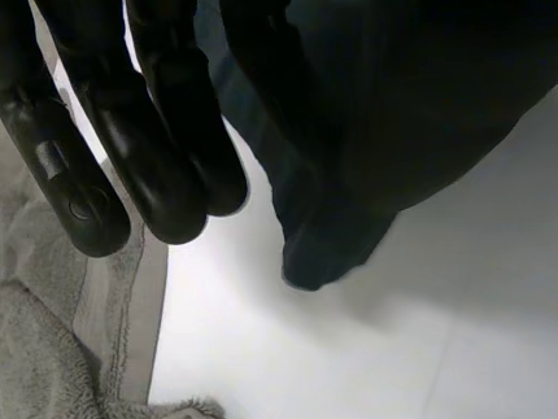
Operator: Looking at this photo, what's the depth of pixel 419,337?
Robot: around 13.9 cm
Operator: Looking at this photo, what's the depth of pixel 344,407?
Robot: around 15.2 cm
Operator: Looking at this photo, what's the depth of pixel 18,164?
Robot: around 57.5 cm
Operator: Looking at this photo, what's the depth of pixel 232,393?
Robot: around 18.8 cm
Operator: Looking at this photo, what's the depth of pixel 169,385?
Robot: around 21.5 cm
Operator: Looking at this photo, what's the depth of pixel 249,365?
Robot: around 18.4 cm
